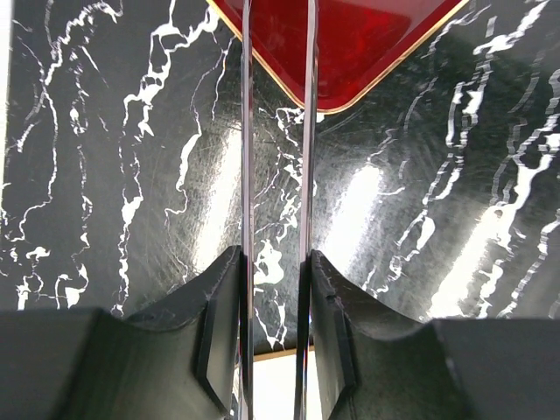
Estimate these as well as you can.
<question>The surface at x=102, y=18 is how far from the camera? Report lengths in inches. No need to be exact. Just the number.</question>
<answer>9</answer>
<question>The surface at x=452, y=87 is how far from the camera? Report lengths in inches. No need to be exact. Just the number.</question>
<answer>9</answer>
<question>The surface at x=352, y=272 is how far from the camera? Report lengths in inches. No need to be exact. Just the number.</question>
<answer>11</answer>
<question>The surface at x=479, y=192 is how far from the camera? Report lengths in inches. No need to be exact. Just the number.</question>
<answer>10</answer>
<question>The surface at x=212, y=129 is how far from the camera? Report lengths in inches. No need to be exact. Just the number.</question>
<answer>10</answer>
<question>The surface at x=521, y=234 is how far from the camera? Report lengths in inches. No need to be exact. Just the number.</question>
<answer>10</answer>
